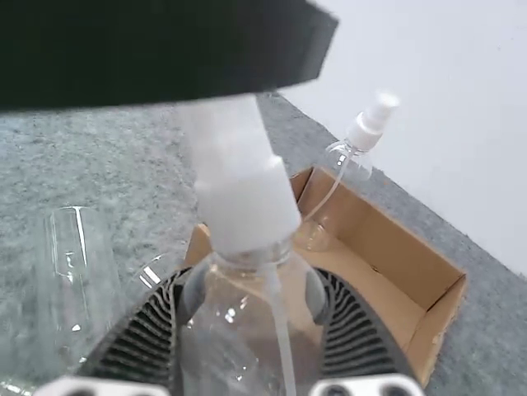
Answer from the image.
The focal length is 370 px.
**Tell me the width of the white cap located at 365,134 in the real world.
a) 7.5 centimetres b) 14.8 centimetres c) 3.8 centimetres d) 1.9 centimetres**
d) 1.9 centimetres

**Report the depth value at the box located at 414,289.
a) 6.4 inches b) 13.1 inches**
b) 13.1 inches

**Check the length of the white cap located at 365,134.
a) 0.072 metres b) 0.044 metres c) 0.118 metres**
b) 0.044 metres

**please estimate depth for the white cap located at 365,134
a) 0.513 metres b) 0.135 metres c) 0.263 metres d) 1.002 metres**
c) 0.263 metres

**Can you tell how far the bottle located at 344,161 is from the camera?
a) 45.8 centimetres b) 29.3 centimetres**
b) 29.3 centimetres

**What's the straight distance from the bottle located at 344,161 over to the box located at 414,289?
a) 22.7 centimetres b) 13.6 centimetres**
b) 13.6 centimetres

